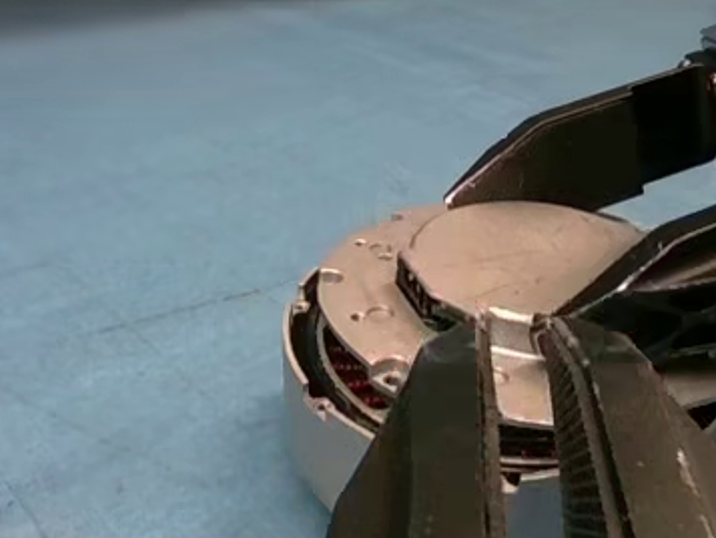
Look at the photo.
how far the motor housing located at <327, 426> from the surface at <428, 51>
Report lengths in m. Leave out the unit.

0.343

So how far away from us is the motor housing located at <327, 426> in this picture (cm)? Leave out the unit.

14.0

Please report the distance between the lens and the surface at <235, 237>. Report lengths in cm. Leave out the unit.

24.8

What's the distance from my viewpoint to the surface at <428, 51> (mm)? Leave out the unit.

446

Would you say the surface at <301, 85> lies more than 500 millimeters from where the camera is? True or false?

False.

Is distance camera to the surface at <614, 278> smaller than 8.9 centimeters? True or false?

False.

